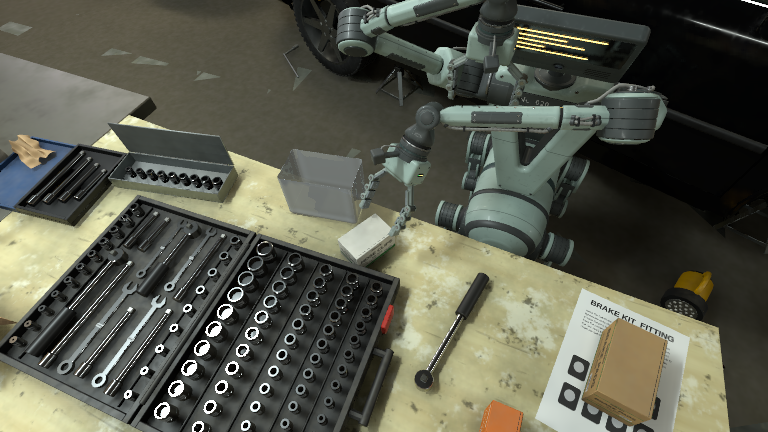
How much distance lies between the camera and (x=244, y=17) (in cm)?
331.2

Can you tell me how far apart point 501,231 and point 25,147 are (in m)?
1.43

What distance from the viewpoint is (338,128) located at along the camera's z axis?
2457mm

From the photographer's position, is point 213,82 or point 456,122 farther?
point 213,82

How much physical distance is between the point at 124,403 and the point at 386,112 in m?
2.11

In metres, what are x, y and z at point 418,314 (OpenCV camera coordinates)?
(0.073, 0.208, 0.840)

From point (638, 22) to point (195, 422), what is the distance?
167.6cm

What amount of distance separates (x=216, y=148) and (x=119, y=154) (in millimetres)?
335

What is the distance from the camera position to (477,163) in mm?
1592

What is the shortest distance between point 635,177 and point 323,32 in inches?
78.15

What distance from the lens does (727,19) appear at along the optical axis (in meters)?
1.20

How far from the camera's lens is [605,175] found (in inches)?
84.62

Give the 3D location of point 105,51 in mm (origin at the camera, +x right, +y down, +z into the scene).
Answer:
(-2159, -1275, 3087)

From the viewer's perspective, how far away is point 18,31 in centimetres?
332.5

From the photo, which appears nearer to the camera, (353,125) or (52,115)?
(52,115)

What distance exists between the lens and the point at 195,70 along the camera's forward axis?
288.7 centimetres

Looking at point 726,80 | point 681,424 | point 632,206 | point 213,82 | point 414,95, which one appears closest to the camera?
point 681,424

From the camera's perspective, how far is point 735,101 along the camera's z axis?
50.72 inches

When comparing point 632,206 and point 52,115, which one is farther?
point 632,206

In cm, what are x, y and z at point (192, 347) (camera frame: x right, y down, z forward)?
(-38.0, 26.1, 79.1)

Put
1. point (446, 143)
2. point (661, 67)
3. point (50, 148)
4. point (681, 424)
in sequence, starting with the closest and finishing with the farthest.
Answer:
1. point (681, 424)
2. point (50, 148)
3. point (661, 67)
4. point (446, 143)

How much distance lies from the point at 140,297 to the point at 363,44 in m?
0.73

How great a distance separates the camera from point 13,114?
4.252 feet
